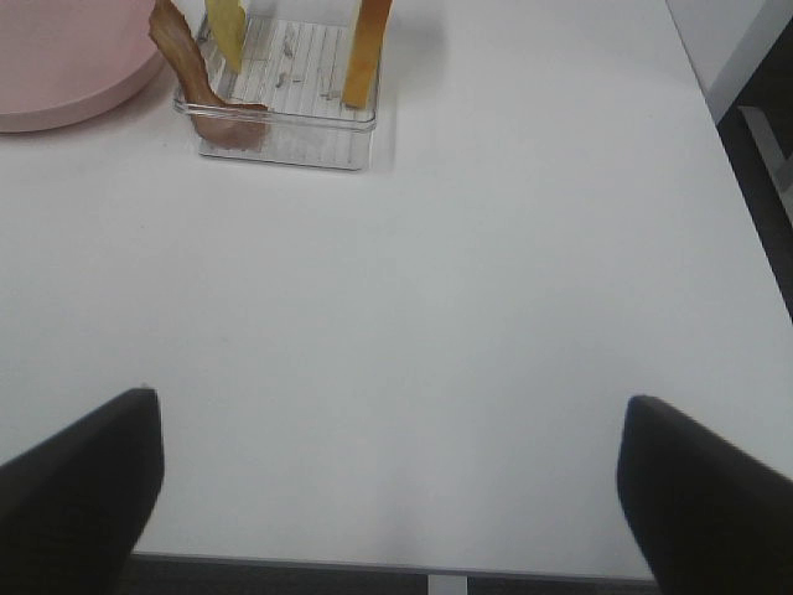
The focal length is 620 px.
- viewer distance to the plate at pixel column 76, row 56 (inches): 17.7
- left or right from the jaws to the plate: left
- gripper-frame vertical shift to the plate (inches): up 2.3
